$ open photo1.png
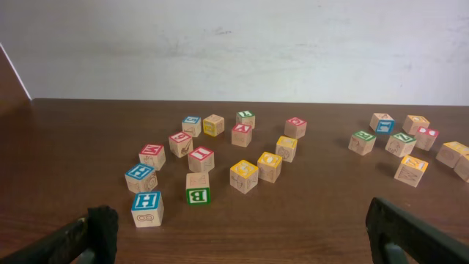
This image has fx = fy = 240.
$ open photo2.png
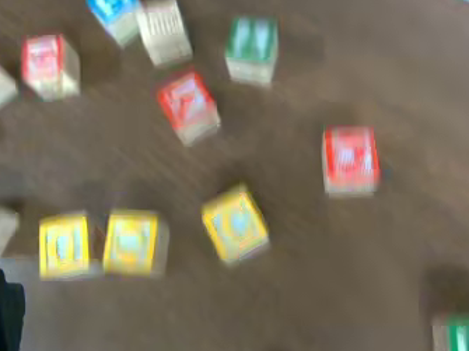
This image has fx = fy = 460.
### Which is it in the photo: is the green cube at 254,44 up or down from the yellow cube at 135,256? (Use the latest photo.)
Up.

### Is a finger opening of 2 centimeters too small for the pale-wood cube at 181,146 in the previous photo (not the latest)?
Yes.

